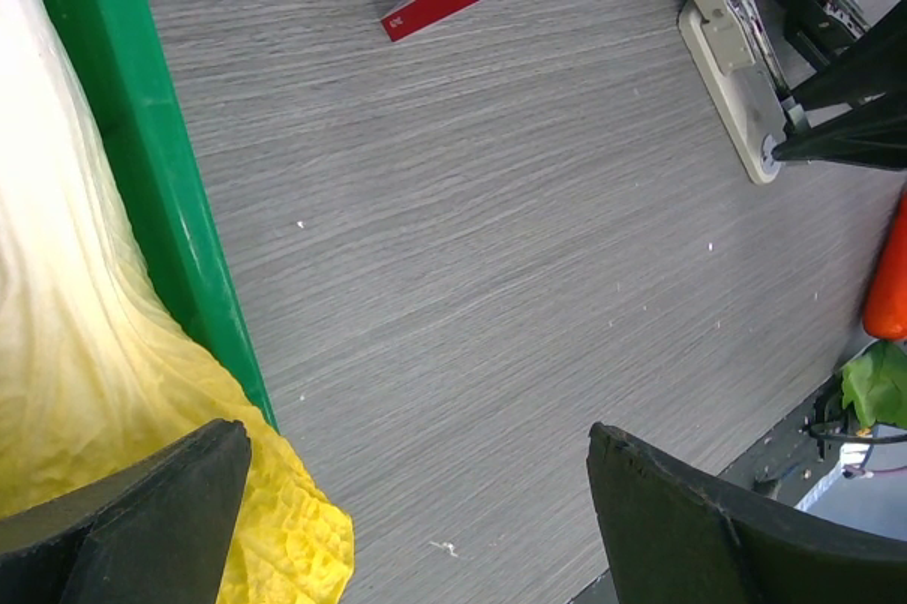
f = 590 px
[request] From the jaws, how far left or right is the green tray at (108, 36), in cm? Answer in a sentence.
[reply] To be in line with the green tray, the fingertips should slide 7.4 centimetres to the left.
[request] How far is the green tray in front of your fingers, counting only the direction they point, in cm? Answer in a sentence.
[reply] The forward offset of the green tray from the gripper's fingertips along the gripper's pointing direction is 7.1 centimetres.
